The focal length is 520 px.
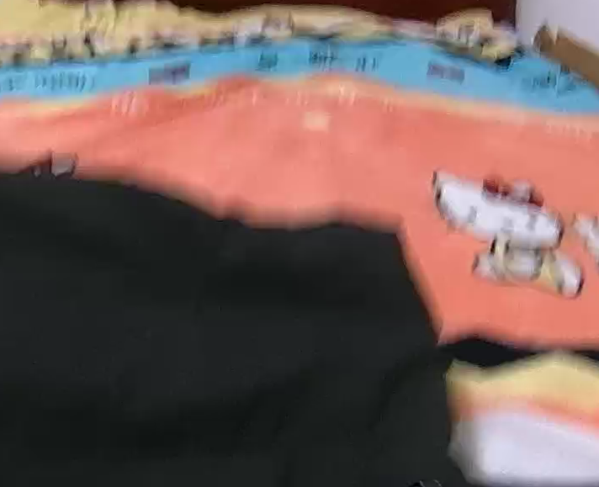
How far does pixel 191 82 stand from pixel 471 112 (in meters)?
0.451

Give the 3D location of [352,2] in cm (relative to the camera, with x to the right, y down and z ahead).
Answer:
(16.7, -64.2, 128.1)

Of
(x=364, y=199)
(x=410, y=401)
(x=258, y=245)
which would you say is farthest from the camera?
(x=364, y=199)

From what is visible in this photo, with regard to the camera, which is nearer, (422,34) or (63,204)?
(63,204)

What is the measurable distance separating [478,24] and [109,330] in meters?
1.366

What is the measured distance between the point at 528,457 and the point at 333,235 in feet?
0.572

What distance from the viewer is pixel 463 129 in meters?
0.725

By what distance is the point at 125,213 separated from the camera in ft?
0.591

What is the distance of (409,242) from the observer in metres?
0.453

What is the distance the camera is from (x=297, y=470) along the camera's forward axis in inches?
5.10

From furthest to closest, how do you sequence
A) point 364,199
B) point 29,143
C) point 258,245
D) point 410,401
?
point 29,143
point 364,199
point 258,245
point 410,401

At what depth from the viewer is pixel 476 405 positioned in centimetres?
28.8

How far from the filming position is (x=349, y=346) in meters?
0.168

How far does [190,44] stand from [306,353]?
987 mm

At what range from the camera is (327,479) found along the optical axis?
13.0 centimetres

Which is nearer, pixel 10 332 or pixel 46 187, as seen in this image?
pixel 10 332

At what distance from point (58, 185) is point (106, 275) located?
4.9cm

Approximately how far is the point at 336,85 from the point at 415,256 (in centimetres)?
45.5

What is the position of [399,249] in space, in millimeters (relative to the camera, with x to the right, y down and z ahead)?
(43, 2, 223)

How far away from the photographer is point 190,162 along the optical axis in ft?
1.797

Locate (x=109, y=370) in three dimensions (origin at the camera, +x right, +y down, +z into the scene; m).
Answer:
(-0.049, 0.033, 0.126)

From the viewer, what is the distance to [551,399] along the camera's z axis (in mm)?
294

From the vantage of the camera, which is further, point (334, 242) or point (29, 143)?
point (29, 143)
